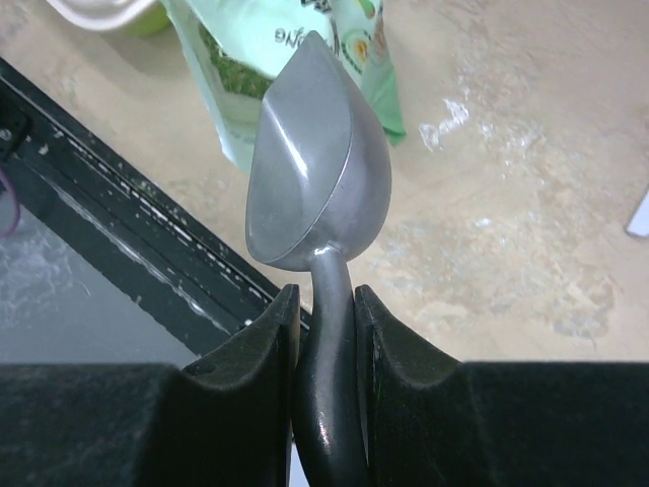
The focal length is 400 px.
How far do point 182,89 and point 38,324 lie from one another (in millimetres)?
363

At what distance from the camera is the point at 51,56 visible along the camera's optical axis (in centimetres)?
50.5

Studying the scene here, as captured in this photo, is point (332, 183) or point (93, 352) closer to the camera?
point (332, 183)

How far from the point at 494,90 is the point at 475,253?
17.8cm

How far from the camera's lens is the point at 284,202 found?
0.16 meters

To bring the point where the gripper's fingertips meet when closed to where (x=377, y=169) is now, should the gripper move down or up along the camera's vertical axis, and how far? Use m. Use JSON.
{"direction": "up", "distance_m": 0.046}

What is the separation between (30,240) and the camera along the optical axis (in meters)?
0.52

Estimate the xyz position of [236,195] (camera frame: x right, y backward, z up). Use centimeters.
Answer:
(-11.4, -48.1, 6.5)

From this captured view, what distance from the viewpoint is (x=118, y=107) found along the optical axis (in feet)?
1.63

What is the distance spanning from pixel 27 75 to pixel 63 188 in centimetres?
15.5

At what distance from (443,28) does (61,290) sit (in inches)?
22.33

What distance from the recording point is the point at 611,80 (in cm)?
41.3

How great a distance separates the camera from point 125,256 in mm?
499

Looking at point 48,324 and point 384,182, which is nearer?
point 384,182

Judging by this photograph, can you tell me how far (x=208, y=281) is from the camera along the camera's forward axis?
1.604ft

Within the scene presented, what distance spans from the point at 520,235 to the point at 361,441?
0.40 metres

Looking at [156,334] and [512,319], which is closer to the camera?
[512,319]

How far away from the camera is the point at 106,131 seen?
501 millimetres

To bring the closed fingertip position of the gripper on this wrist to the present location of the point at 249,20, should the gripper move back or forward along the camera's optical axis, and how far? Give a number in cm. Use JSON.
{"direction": "forward", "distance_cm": 8.9}

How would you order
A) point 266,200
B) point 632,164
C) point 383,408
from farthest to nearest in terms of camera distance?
point 632,164 > point 266,200 > point 383,408

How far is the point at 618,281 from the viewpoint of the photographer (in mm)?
425

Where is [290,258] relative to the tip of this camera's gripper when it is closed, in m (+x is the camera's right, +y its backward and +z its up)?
(-0.015, -0.007, 0.012)

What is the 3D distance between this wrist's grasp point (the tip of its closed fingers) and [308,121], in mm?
71

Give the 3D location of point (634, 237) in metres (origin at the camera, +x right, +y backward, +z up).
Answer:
(0.323, -0.419, 0.012)

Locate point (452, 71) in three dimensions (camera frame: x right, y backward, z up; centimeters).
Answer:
(13.4, -43.5, 19.5)

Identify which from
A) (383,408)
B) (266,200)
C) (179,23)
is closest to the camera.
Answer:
(383,408)

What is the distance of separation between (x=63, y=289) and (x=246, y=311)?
251mm
